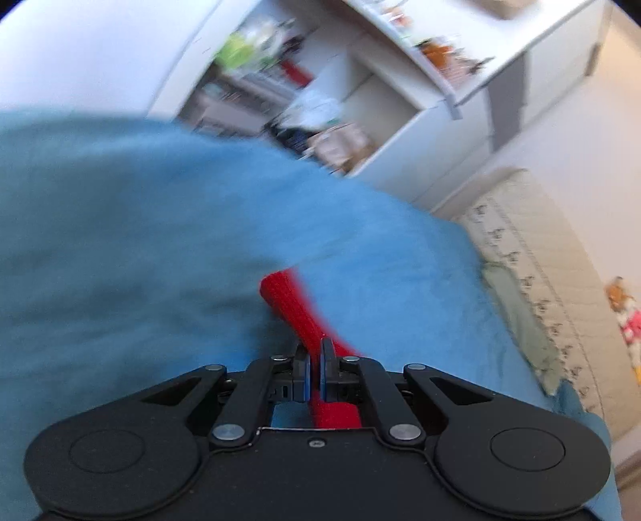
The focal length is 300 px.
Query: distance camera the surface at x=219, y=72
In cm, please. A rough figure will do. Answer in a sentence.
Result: From the lens, the surface at x=219, y=72 is about 61 centimeters away.
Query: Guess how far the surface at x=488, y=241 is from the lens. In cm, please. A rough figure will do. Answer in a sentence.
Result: In this image, the depth of the surface at x=488, y=241 is roughly 145 centimeters.
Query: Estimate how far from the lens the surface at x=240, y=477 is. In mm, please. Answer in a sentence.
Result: The z-distance from the camera to the surface at x=240, y=477 is 48 millimeters.
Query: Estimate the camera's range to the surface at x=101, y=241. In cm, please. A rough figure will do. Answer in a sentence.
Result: The surface at x=101, y=241 lies at roughly 14 centimeters from the camera.
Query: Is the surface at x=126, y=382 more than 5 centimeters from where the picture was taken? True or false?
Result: true
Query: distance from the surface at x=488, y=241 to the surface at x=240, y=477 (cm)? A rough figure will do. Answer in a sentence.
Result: The actual distance between the surface at x=488, y=241 and the surface at x=240, y=477 is close to 172 centimeters.
